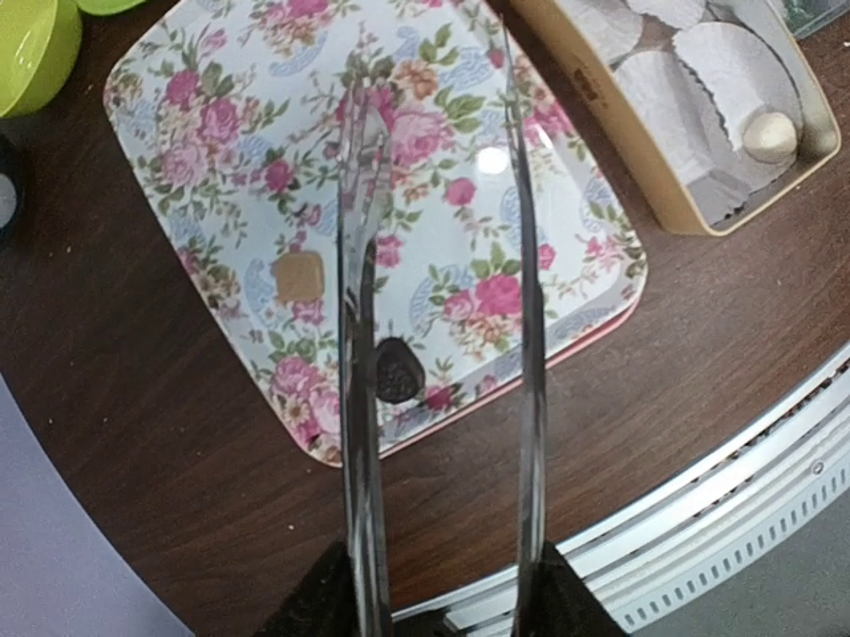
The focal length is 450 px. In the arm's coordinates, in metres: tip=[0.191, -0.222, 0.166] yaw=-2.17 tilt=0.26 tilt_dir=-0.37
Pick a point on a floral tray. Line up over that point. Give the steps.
Floral tray: at (222, 102)
Spot straight below the gripper: (458, 385)
Gap right in the image ≈ -0.138 m
Gap up in the image ≈ 0.163 m
Image right, in the arm's axes = (cos(yaw), sin(yaw)) = (cos(-2.17), sin(-2.17)) = (-0.564, -0.826)
Image up, in the arm's axes = (-sin(yaw), cos(yaw)) = (0.826, -0.564)
Move = gap right * image right + gap up * image up = -0.138 * (-0.564, -0.826) + 0.163 * (0.826, -0.564) = (0.212, 0.022) m
Goal = tip + move = (0.191, -0.222) + (0.212, 0.022) = (0.403, -0.200) m
Distance to move = sqrt(0.212^2 + 0.022^2) = 0.213 m
Lined up to begin with (within 0.02 m)? 0.213 >= 0.02, so no
